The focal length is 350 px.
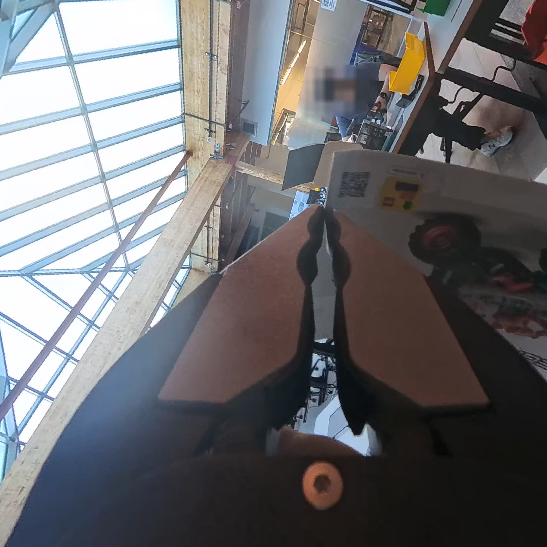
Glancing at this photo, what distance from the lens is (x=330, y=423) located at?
142.5cm

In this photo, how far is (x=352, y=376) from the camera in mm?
71

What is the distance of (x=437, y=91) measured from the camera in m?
1.455

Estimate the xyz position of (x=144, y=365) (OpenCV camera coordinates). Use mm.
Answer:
(-25, 18, 78)

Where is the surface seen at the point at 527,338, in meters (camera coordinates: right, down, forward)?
(0.143, 0.036, 0.176)

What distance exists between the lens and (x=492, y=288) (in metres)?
0.161

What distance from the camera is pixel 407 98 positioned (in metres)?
1.555

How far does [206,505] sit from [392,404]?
0.114ft

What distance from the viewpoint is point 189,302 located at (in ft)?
0.303

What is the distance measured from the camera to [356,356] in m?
0.073

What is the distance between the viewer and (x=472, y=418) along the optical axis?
0.196 ft

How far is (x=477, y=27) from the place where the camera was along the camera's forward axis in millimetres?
1219

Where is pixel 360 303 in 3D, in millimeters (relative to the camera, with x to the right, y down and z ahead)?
(23, 7, 85)
